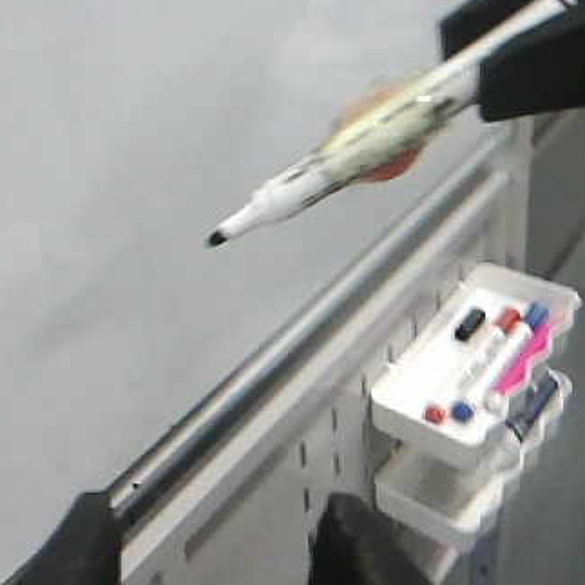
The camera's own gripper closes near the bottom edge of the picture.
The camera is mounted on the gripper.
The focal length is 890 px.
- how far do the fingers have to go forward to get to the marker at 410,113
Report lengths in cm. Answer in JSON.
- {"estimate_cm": 16.8}
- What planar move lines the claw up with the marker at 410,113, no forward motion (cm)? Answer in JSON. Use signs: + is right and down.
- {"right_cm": 6.0, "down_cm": -3.2}
